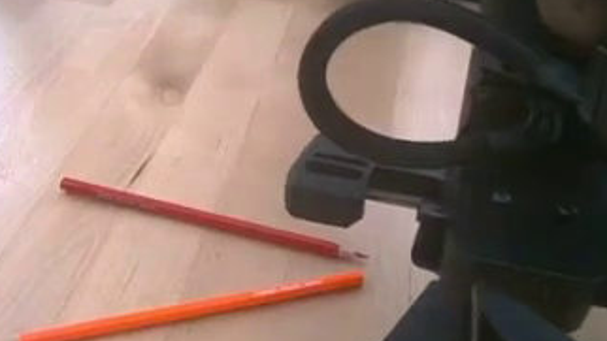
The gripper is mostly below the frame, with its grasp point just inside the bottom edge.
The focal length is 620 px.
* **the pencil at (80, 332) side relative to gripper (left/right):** left
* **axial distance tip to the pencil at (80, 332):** 5.8 in
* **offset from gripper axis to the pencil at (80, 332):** left 6.1 in; down 3.5 in
